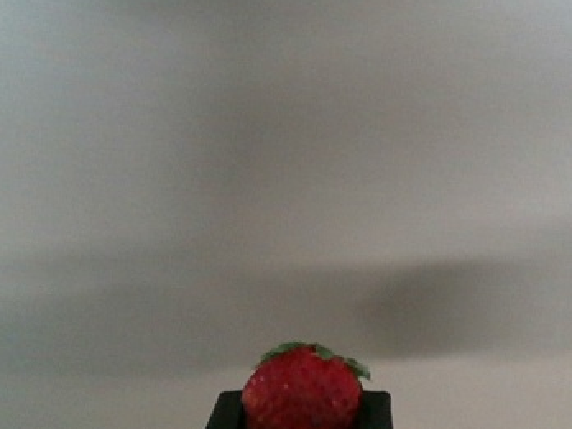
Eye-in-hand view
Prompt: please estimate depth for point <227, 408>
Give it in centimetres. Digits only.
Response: 15.3

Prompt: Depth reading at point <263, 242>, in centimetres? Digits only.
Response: 18.6

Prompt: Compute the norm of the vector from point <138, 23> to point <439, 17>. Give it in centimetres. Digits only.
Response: 7.6

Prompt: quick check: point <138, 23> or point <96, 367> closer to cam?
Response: point <138, 23>

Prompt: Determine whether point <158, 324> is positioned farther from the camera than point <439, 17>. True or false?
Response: True.

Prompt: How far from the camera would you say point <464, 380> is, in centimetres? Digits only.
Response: 19.5

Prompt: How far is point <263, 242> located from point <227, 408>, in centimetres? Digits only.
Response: 5.1

